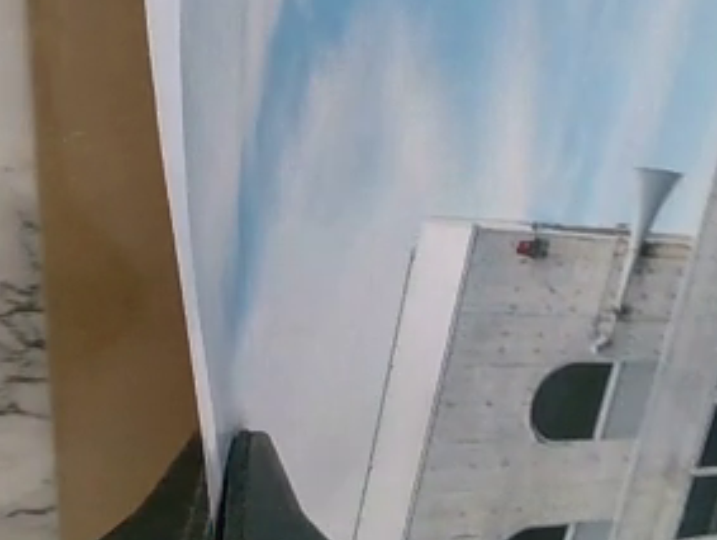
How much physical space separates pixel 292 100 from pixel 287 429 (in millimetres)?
62

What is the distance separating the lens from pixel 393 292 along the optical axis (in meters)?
0.192

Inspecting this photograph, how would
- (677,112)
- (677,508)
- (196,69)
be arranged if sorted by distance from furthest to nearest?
(677,508)
(677,112)
(196,69)

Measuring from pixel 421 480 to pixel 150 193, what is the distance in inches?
3.18

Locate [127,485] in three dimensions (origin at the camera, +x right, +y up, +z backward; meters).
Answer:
(-0.046, -0.043, -0.192)

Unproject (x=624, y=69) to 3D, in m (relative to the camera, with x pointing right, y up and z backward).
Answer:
(0.051, 0.038, -0.198)

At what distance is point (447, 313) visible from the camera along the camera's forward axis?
0.647 feet

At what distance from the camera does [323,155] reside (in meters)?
0.180

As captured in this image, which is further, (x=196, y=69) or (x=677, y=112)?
(x=677, y=112)

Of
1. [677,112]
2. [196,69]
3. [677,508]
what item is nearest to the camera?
[196,69]

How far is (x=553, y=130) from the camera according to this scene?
196mm

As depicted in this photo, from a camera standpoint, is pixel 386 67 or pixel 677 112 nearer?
pixel 386 67

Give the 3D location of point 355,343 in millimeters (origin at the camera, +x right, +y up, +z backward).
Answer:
(-1, -14, -191)

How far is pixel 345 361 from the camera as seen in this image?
7.54 inches

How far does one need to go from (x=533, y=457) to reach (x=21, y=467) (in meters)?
0.106

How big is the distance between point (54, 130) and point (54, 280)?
0.088ft

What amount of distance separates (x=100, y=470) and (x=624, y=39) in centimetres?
13.1

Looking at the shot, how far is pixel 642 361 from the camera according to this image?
21.7 cm

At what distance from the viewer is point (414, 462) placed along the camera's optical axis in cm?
20.3

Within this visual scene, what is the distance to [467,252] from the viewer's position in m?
0.196

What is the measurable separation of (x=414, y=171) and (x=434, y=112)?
0.011 meters

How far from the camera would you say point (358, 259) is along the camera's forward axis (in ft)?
0.616
